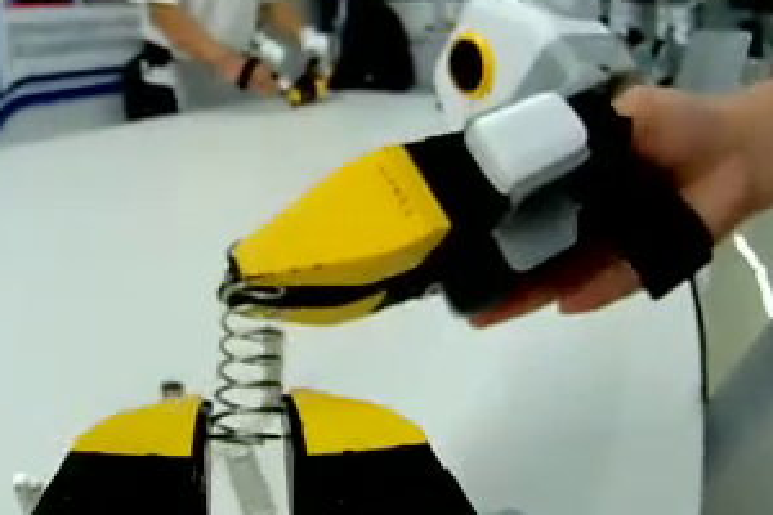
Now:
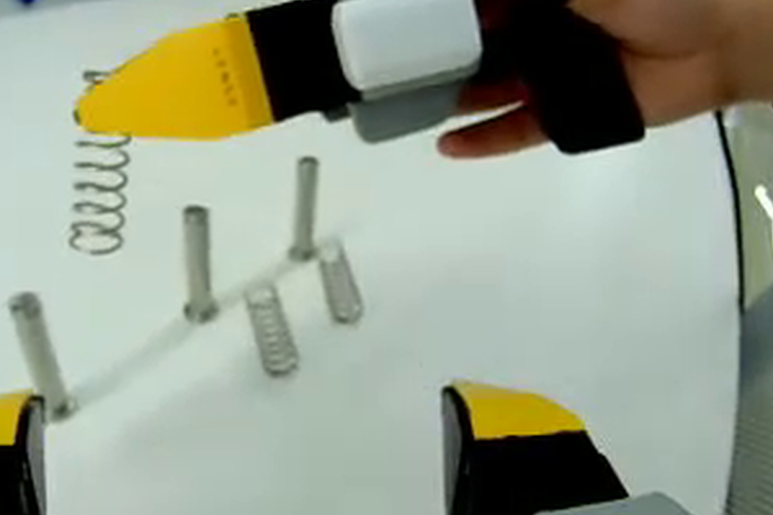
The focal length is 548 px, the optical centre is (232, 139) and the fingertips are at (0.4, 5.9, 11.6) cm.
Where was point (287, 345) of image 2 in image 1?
[263, 496]
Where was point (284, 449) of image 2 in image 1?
out of view
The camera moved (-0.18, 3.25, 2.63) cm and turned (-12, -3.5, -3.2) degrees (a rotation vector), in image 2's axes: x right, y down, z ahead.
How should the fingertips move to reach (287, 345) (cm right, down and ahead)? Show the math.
Same point in image 1: (263, 496)
Lens distortion: significant, but it mostly cancels in the depth
Without the rotation = (263, 496) rotated by (12, 3.5, 3.2) degrees = (277, 353)
Disparity in x = 277 − 287 = -10 px
Pixels from centre = 277 − 232 = 45 px
Depth = (focal length × move right − pixels from centre × move ahead) / disparity = (548 × (-0.18) − 45 × 2.63) / (-10) = (-98.64 − 118.35) / (-10) = -216.99 / (-10) = 21.7 cm
Right of the camera ≈ 2.3 cm
Down from the camera ≈ 8.6 cm
From the fingertips = (right, down, depth) − fingertips = (2.3, 8.6, 21.7) − (0.4, 5.9, 11.6) = (1.9, 2.7, 10.1) cm
Would closing now pinch that exact spot? no
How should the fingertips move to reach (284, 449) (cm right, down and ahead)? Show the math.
Same point in image 1: out of view, so can't triangulate
Depth by eye ≈ 18.0 cm
Right of the camera ≈ 2.0 cm
Down from the camera ≈ 11.5 cm
From the fingertips = (right, down, depth) − fingertips = (2.0, 11.5, 18.0) − (0.4, 5.9, 11.6) = (1.6, 5.6, 6.4) cm
Would closing now pinch that exact spot? no
